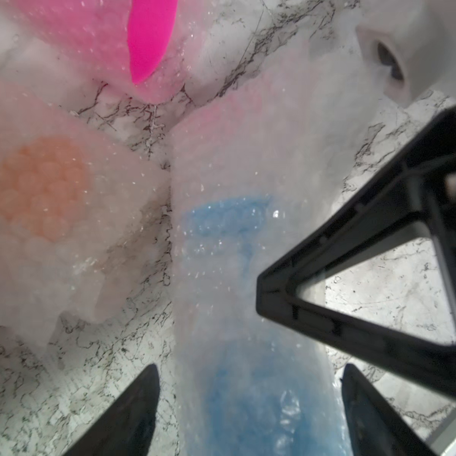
Query: Give the distance from the end effector fingertips to the bubble wrap near [13, 203]. I need it in centimetres. Digits only.
Result: 11.7
